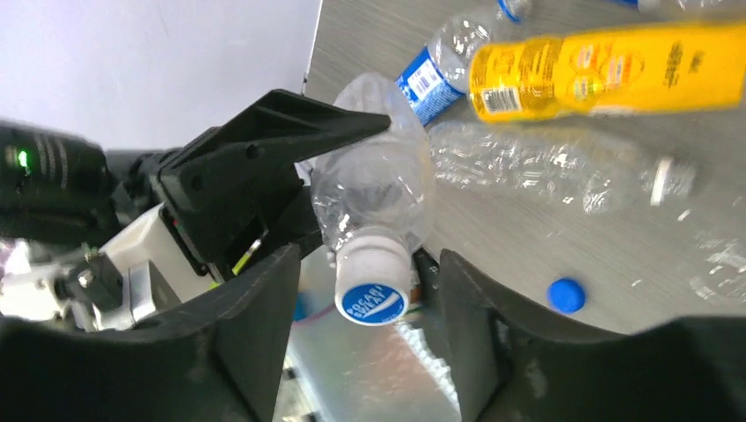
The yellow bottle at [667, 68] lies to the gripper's right.
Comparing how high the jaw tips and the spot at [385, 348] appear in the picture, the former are higher.
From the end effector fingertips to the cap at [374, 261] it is 7 mm.
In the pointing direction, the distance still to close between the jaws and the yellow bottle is 126 mm.
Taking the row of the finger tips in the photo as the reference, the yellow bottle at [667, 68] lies above it.
